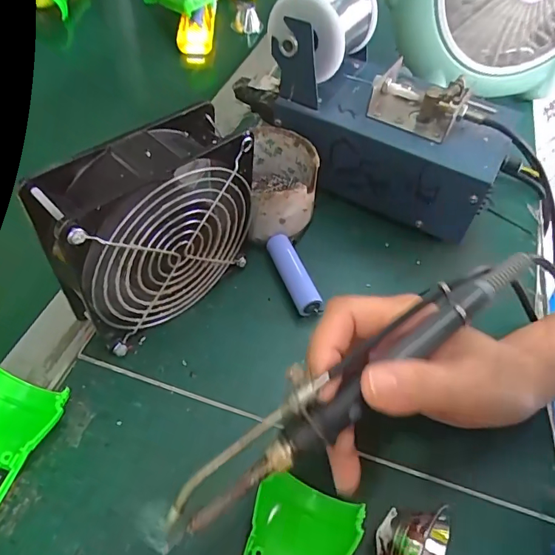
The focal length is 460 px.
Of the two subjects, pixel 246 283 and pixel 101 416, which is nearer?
pixel 101 416

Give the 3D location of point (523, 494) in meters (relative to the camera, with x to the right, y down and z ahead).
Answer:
(0.137, 0.122, 0.256)

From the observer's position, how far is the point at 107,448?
0.26 meters

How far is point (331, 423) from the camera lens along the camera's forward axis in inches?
7.90

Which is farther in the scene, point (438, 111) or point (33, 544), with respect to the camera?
point (438, 111)

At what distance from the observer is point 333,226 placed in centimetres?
38.0

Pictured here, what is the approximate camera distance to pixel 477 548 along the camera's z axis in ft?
0.79

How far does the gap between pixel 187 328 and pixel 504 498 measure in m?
0.21

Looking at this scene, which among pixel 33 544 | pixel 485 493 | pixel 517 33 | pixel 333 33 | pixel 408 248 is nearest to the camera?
pixel 33 544

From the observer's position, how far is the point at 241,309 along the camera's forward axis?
1.056 feet

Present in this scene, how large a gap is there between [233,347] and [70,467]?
11.5cm

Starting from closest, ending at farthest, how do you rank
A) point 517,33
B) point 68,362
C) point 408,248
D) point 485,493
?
point 485,493, point 68,362, point 408,248, point 517,33

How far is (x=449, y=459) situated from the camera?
263mm

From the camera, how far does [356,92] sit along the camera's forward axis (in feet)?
1.22

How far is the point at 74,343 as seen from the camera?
0.962ft

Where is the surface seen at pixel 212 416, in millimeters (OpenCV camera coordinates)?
(-39, 83, 271)

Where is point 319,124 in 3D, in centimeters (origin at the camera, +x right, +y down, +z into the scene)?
(3.3, -11.8, 35.4)

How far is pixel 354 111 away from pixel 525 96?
0.974 feet

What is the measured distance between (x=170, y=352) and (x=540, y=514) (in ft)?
0.76

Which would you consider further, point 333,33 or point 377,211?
point 377,211

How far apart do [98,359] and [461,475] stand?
0.746 ft

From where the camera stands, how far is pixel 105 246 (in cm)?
21.9

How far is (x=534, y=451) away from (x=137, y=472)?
0.23 m
